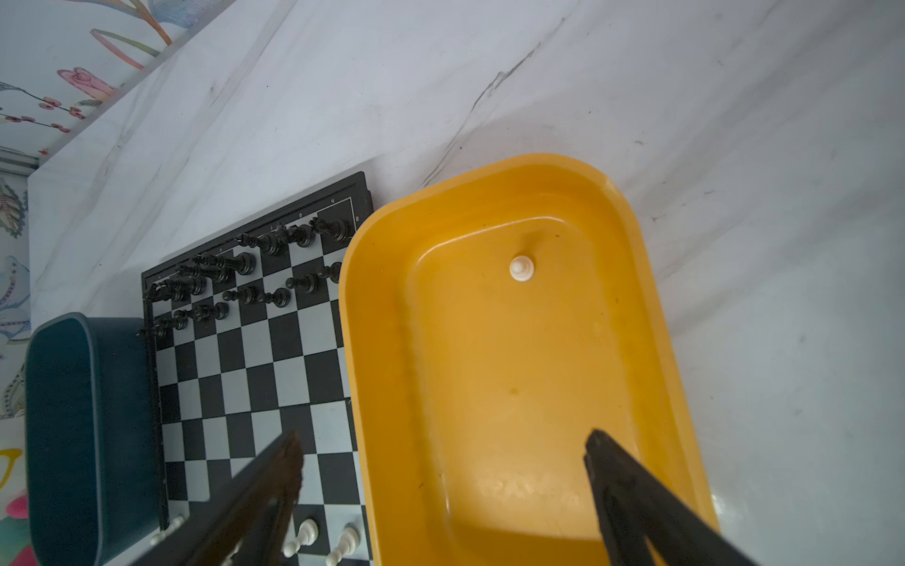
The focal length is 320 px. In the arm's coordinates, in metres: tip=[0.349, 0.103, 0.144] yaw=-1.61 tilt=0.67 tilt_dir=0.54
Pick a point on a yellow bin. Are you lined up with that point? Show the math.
Yellow bin: at (489, 392)
Going straight down, the gripper lands at: (513, 363)
Offset right in the picture ~ -0.017 m
Offset up in the picture ~ -0.020 m
Picture right, in the arm's axes = (cos(yaw), sin(yaw)) = (cos(-1.61), sin(-1.61)) = (-0.039, -0.999)
Picture up, in the arm's axes = (-sin(yaw), cos(yaw)) = (0.999, -0.039)
Move = offset right * picture right + offset up * picture up = -0.017 * (-0.039, -0.999) + (-0.020) * (0.999, -0.039) = (-0.019, 0.018) m
New position = tip + move = (0.349, 0.103) + (-0.019, 0.018) = (0.330, 0.121) m
Distance to move = sqrt((-0.019)**2 + 0.018**2) = 0.026 m
Lined up (within 0.02 m)? 0.026 >= 0.02, so no
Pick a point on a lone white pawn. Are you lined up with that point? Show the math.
Lone white pawn: at (521, 269)
Going straight down, the gripper lands at: (513, 363)
Offset right in the picture ~ 0.009 m
Offset up in the picture ~ 0.057 m
Picture right, in the arm's axes = (cos(yaw), sin(yaw)) = (cos(-1.61), sin(-1.61)) = (-0.039, -0.999)
Picture up, in the arm's axes = (-sin(yaw), cos(yaw)) = (0.999, -0.039)
Move = offset right * picture right + offset up * picture up = 0.009 * (-0.039, -0.999) + 0.057 * (0.999, -0.039) = (0.057, -0.011) m
New position = tip + move = (0.349, 0.103) + (0.057, -0.011) = (0.406, 0.092) m
Distance to move = sqrt(0.057**2 + (-0.011)**2) = 0.058 m
Lined up (within 0.02 m)? 0.058 >= 0.02, so no
